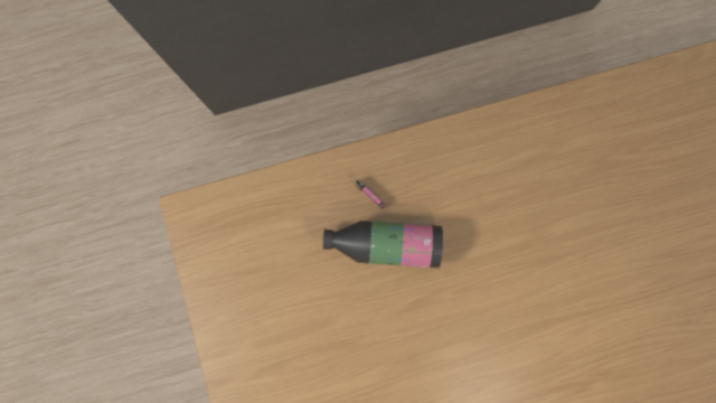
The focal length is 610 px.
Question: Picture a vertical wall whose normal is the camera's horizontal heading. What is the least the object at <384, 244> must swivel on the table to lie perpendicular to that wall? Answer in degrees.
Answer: 84

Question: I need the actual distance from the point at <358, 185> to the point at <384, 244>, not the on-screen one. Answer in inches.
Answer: 4

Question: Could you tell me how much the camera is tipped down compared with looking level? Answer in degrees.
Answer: 83

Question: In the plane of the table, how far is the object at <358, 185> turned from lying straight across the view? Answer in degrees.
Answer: 43

